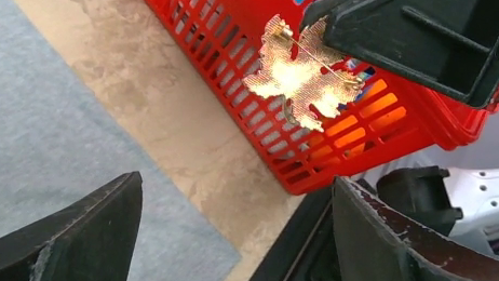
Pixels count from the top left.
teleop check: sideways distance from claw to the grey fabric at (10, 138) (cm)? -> Left: 21.2 centimetres.
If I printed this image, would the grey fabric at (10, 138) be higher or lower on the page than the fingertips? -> Higher.
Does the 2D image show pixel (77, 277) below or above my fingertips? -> Below.
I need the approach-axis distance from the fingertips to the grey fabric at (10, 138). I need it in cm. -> Around 15.3 centimetres.
